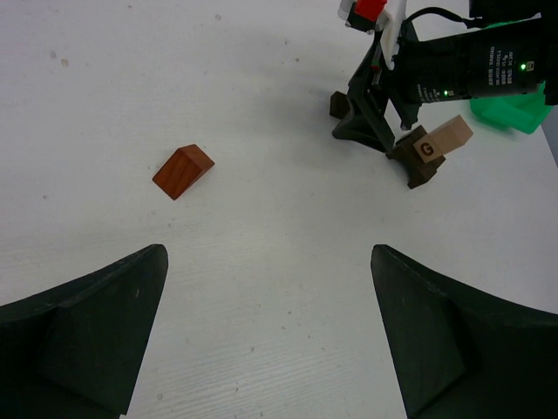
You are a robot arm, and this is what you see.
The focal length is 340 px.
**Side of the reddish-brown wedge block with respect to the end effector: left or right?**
The answer is left.

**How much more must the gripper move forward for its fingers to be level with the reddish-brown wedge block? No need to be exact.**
169 mm ahead.

